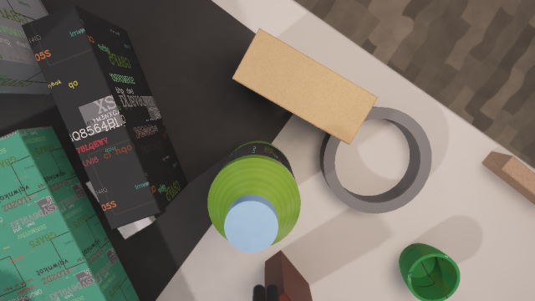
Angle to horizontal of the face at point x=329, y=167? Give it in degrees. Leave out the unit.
0
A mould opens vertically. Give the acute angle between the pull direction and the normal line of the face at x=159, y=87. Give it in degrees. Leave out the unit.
0
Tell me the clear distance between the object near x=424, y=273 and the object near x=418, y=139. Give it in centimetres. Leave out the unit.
5
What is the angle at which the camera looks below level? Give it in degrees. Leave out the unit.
82
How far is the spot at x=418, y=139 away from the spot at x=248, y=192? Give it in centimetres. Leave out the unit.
18
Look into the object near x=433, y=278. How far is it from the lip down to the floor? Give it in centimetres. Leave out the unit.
3
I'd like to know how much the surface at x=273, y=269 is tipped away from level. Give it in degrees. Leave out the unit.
90
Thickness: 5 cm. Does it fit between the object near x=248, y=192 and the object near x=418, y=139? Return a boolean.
false
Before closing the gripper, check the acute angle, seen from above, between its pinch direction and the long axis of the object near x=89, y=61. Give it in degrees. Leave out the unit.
70
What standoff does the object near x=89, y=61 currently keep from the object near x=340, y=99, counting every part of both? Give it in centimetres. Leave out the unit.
8
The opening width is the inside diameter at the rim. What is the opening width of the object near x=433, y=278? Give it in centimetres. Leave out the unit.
4
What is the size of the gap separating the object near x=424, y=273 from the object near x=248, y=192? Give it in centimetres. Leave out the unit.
13
